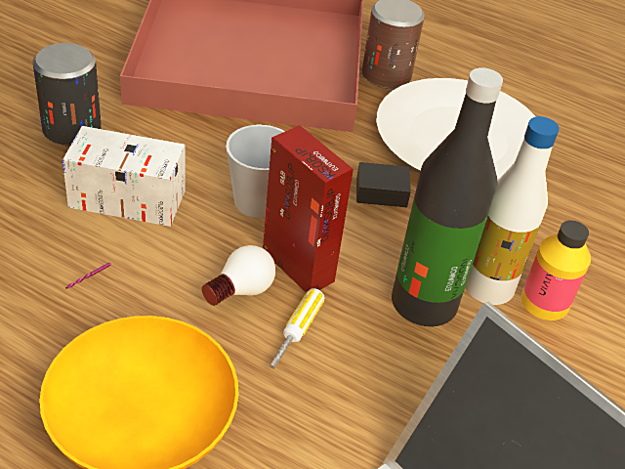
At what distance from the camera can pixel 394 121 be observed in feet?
4.033

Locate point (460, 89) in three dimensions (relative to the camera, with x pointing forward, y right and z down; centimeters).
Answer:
(129.7, 21.2, -20.8)

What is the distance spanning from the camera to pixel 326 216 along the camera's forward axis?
92.6cm

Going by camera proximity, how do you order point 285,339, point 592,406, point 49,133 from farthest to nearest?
point 49,133
point 285,339
point 592,406

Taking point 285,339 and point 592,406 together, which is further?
point 285,339

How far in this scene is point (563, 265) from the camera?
37.66 inches

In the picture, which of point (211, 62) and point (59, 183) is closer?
point (59, 183)

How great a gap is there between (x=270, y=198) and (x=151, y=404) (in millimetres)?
254

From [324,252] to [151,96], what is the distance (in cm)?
38.7

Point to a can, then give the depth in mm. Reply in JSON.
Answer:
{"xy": [392, 43], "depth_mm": 1247}

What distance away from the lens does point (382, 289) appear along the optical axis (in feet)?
3.351

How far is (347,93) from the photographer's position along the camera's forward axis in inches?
50.45

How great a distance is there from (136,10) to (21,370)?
0.688m

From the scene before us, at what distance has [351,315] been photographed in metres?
0.990

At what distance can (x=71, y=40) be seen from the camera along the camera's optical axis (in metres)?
1.315

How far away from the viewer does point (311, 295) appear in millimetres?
977

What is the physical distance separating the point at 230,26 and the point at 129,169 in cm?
44.4

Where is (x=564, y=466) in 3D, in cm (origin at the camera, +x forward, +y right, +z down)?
(73.9, 20.6, 19.0)
